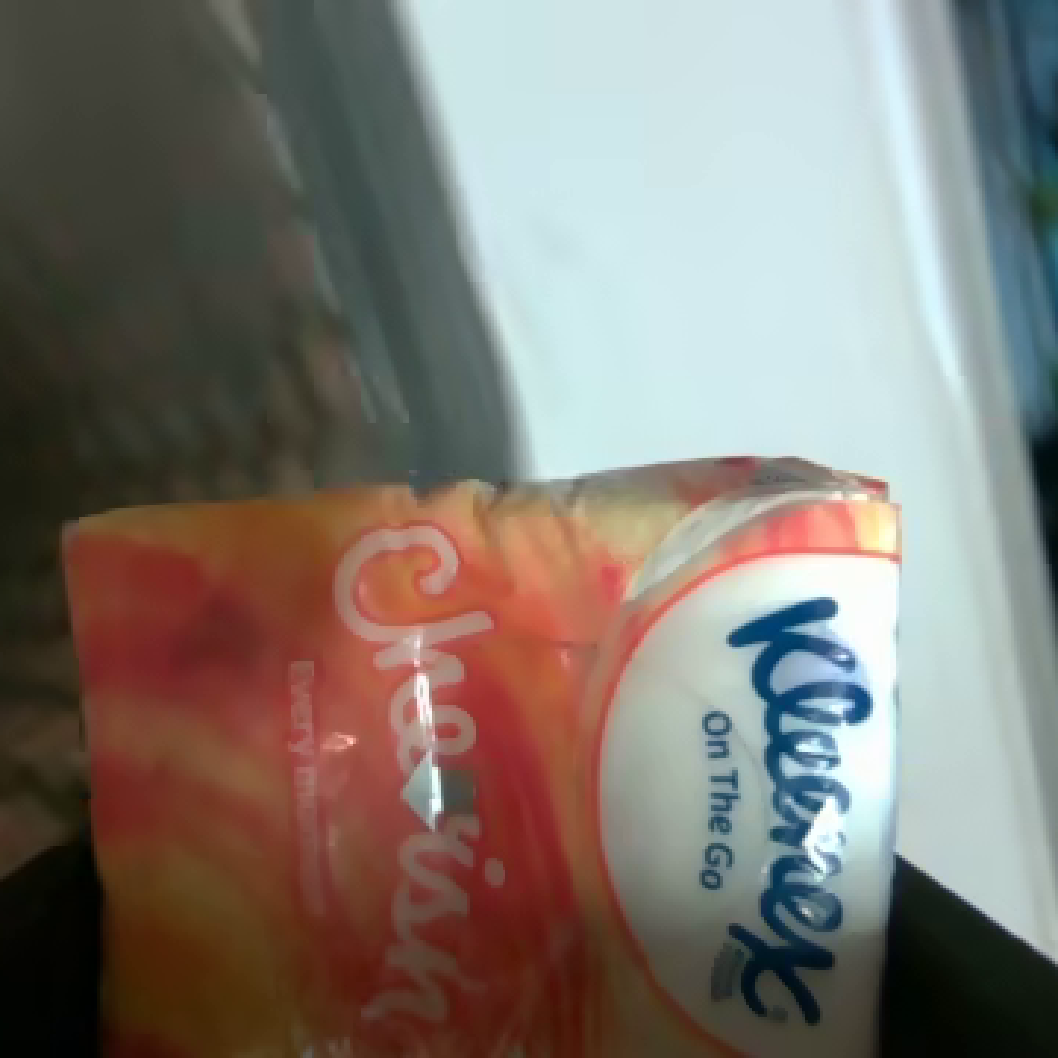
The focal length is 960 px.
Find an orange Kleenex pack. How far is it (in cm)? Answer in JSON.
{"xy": [486, 733], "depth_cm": 7.7}
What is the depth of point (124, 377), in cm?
32.5
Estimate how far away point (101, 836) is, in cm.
7.9
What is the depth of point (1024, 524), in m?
0.510
